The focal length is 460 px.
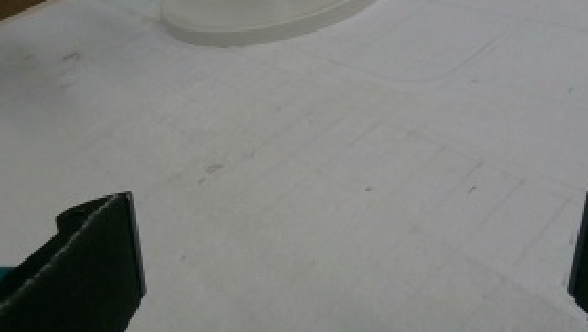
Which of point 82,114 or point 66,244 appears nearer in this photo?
point 66,244

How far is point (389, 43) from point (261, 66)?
8.6 centimetres

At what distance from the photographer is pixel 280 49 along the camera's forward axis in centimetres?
32.6

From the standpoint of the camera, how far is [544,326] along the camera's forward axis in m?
0.14

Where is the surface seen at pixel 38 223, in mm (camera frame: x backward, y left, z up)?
(-235, 131, -30)

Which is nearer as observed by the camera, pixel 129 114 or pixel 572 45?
pixel 572 45

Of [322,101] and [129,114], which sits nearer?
[322,101]

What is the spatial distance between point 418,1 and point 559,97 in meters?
0.15

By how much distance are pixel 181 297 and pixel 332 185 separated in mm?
82

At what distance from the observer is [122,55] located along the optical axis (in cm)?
37.4

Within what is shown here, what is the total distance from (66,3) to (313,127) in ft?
1.34

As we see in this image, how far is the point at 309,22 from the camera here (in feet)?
1.09

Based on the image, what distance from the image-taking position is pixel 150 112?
0.976 ft

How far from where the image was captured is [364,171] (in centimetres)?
21.3

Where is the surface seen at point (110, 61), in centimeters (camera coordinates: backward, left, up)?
(-37.0, 14.6, 8.2)

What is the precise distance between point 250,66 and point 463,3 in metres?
0.15

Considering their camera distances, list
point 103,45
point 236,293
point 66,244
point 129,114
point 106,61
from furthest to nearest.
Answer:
point 103,45 > point 106,61 > point 129,114 > point 236,293 > point 66,244

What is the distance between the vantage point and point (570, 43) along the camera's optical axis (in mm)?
258

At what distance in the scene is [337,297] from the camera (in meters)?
0.17

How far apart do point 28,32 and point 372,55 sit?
0.37 metres

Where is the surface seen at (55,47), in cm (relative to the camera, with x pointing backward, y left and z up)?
(-42.2, 21.5, 10.7)

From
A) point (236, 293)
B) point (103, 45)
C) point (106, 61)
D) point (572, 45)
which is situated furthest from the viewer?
point (103, 45)

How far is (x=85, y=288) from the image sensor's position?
73 millimetres
